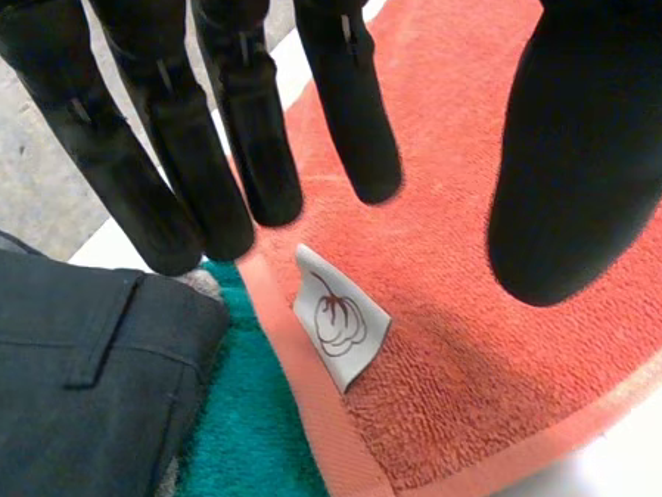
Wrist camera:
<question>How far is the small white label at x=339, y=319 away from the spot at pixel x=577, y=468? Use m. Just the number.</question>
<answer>0.092</answer>
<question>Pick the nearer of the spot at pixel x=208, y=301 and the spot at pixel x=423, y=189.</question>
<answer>spot at pixel x=208, y=301</answer>
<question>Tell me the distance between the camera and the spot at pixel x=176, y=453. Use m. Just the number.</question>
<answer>0.179</answer>
